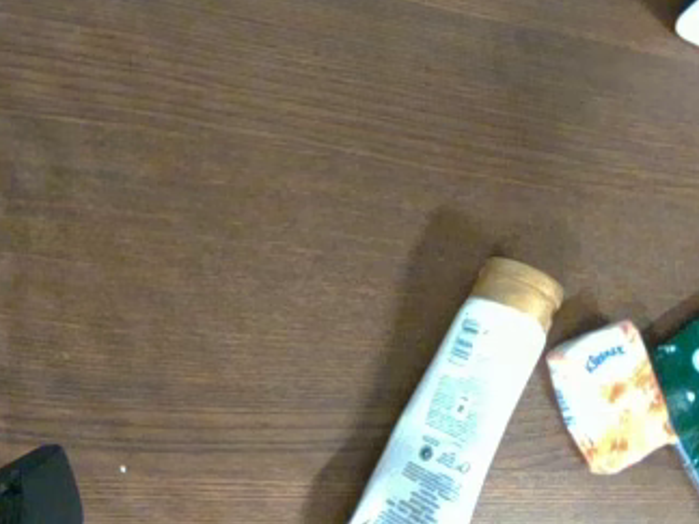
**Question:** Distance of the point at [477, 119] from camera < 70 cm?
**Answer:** Yes

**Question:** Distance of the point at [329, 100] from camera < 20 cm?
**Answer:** No

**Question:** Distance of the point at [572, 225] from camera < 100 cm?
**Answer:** Yes

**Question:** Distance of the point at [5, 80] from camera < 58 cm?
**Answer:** Yes

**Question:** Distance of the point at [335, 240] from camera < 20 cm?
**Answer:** No

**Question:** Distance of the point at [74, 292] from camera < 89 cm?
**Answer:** Yes

